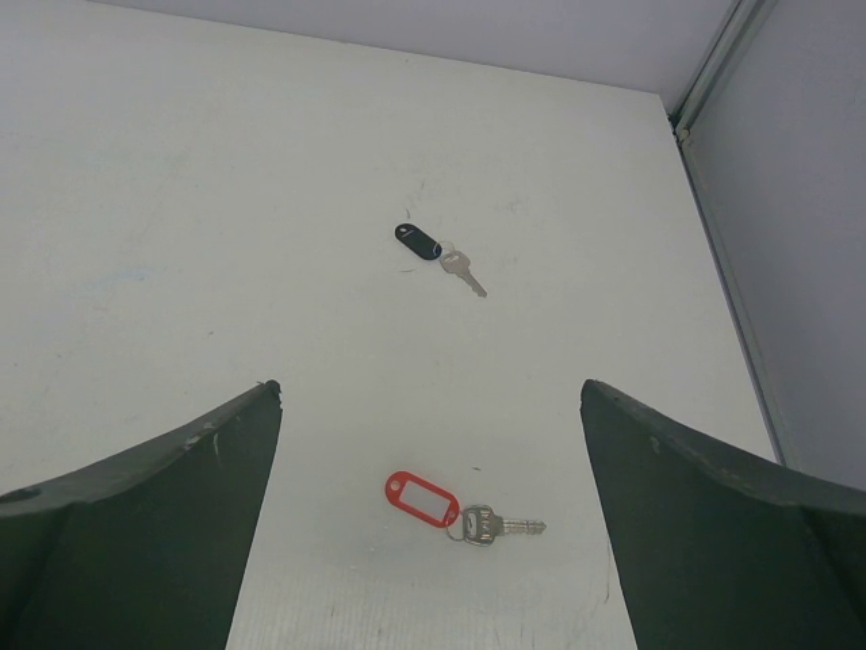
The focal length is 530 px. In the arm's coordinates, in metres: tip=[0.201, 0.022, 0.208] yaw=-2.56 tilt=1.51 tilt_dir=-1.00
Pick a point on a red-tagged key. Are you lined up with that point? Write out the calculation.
Red-tagged key: at (410, 493)
Spot straight below the gripper: (390, 559)
Gap right in the picture: about 0.010 m
Gap up in the picture: about 0.038 m
Picture right, in the arm's axes = (cos(yaw), sin(yaw)) = (cos(-2.56), sin(-2.56)) = (-0.836, -0.549)
Picture up, in the arm's axes = (-sin(yaw), cos(yaw)) = (0.549, -0.836)
Move = gap right * picture right + gap up * picture up = 0.010 * (-0.836, -0.549) + 0.038 * (0.549, -0.836) = (0.013, -0.037) m
Goal = tip + move = (0.201, 0.022) + (0.013, -0.037) = (0.214, -0.015) m
Distance to move = sqrt(0.013^2 + (-0.037)^2) = 0.039 m
Lined up (within 0.02 m)? 0.039 >= 0.02, so no
